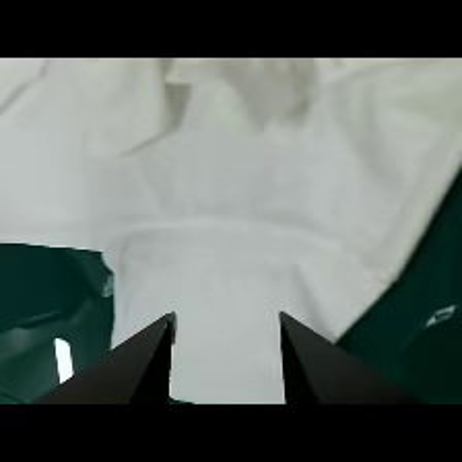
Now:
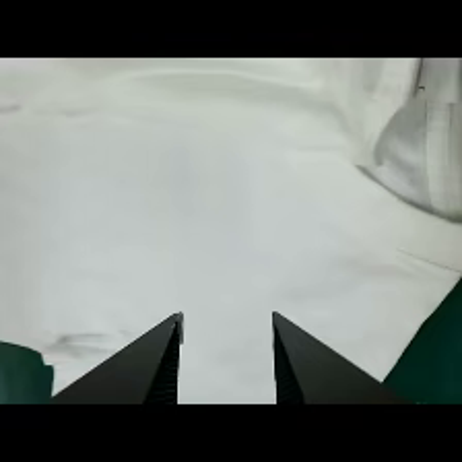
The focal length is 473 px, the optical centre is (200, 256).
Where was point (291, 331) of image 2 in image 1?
on the gripper
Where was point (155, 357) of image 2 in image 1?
on the gripper
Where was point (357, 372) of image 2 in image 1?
on the gripper
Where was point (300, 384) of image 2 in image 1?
on the gripper
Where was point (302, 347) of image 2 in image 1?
on the gripper
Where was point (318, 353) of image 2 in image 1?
on the gripper
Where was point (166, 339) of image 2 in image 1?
on the gripper
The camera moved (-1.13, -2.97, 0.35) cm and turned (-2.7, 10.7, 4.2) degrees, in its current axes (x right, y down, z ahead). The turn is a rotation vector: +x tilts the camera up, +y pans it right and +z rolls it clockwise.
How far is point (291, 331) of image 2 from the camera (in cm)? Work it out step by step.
Match in image 1: it moves with the camera, so can't triangulate
Depth: about 15.3 cm
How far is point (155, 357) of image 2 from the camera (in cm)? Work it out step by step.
Match in image 1: it moves with the camera, so can't triangulate
Depth: about 12.8 cm
